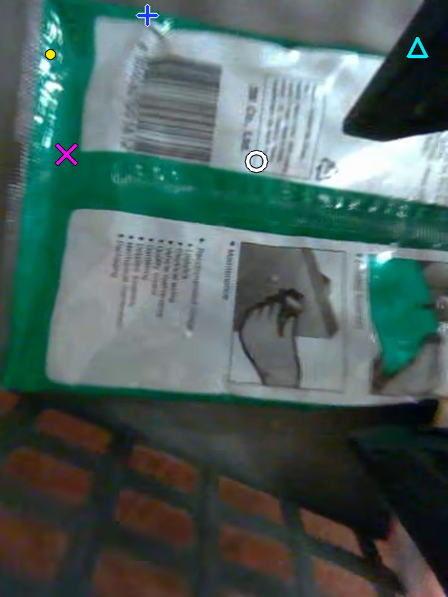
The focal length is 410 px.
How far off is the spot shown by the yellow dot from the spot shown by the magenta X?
37 millimetres

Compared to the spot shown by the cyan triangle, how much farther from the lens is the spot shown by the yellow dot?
80 millimetres

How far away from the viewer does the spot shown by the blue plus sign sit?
140 millimetres

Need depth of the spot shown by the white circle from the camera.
138 millimetres

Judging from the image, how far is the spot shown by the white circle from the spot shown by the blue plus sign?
66 millimetres

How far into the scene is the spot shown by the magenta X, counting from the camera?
139 millimetres

